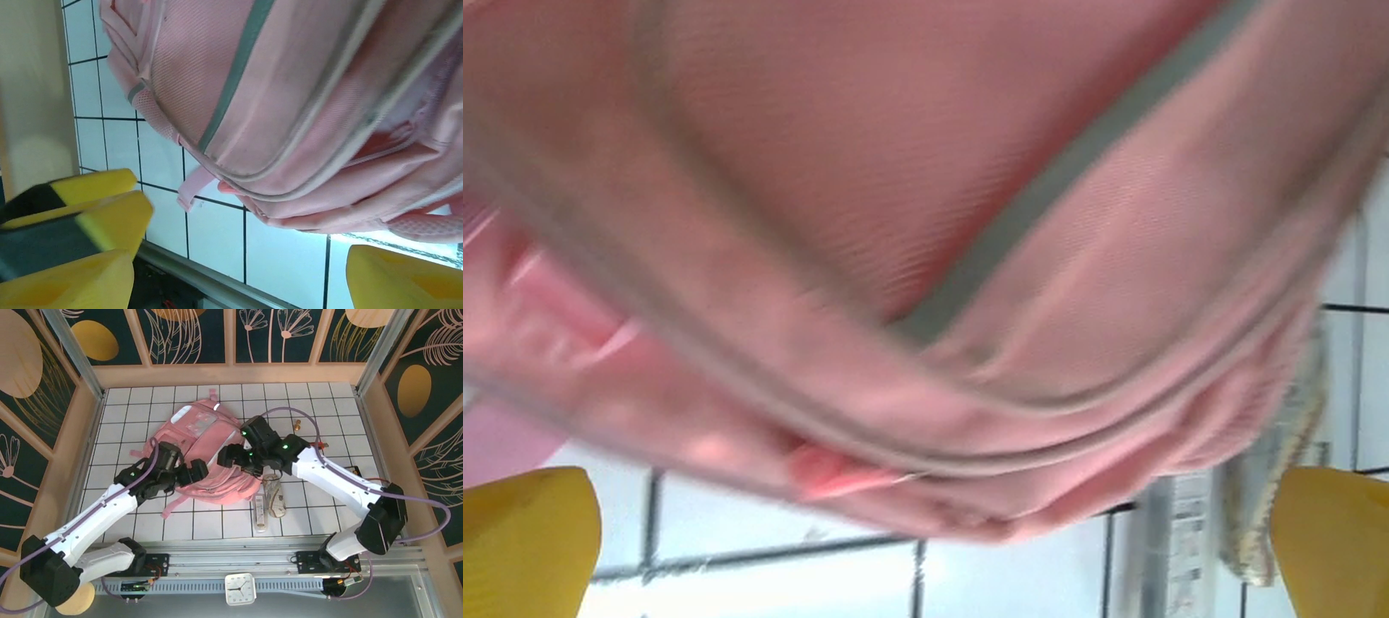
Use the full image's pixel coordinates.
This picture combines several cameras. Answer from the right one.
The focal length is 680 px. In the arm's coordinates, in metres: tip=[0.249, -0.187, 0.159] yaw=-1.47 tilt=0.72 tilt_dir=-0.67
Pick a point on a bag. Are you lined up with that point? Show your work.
Bag: at (943, 131)
Going straight down, the gripper lands at: (785, 420)
Offset right in the image ~ 0.027 m
Offset up in the image ~ 0.062 m
Image right, in the arm's axes = (cos(yaw), sin(yaw)) = (cos(-1.47), sin(-1.47)) = (0.101, -0.995)
Image up, in the arm's axes = (-sin(yaw), cos(yaw)) = (0.995, 0.101)
Move = offset right * image right + offset up * image up = 0.027 * (0.101, -0.995) + 0.062 * (0.995, 0.101) = (0.064, -0.021) m
Target = tip + move = (0.249, -0.187) + (0.064, -0.021) = (0.313, -0.208) m
Distance to move = sqrt(0.064**2 + (-0.021)**2) = 0.067 m
Lined up (within 0.02 m)? 0.067 >= 0.02, so no
